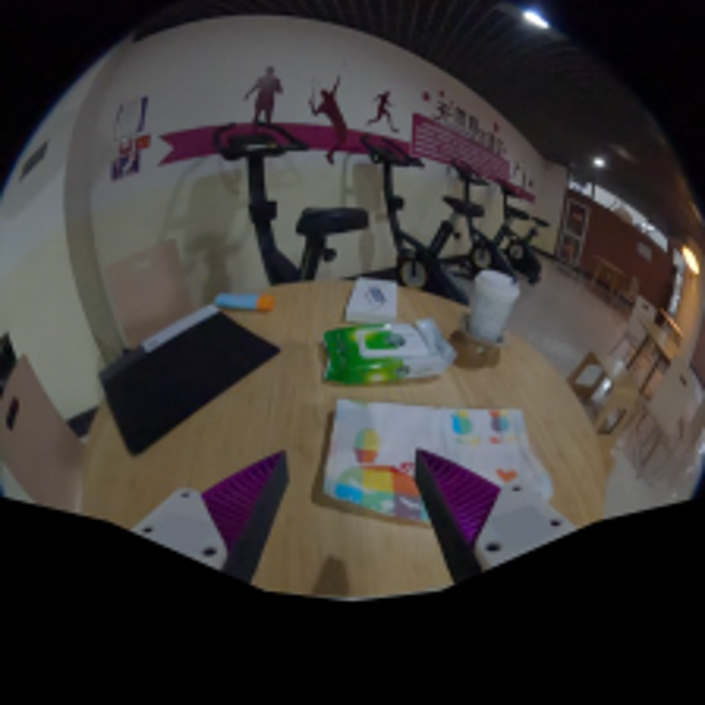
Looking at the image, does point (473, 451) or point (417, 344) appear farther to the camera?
point (417, 344)

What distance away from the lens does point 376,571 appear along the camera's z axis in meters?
0.21

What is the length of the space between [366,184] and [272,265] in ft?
4.39

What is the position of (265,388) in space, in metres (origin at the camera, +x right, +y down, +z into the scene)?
(-0.134, 0.057, 0.408)

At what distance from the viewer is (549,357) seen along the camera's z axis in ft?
6.50

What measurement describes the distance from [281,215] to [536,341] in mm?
2472

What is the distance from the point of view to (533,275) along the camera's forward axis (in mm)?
3436

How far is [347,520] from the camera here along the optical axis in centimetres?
25.4

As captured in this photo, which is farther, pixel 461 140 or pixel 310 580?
pixel 461 140

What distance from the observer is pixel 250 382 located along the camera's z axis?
41.5 centimetres

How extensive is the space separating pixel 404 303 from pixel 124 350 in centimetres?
178.4

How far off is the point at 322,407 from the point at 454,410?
0.640 ft

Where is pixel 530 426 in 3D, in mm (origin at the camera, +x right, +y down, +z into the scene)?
(288, 121, 366)

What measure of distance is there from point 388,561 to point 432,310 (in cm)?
56.2

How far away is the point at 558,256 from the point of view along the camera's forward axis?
17.369 ft

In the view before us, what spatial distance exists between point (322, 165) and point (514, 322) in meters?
2.29

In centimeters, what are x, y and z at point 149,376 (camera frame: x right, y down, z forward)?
(-35.4, 4.3, 38.1)

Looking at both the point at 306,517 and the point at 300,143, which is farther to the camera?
the point at 300,143

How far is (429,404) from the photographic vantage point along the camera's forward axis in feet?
1.32

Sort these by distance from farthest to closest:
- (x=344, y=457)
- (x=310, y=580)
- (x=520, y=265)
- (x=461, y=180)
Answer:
(x=520, y=265)
(x=461, y=180)
(x=344, y=457)
(x=310, y=580)

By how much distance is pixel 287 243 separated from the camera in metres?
2.00

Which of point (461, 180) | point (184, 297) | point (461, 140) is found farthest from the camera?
point (461, 180)

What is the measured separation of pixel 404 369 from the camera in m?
0.43
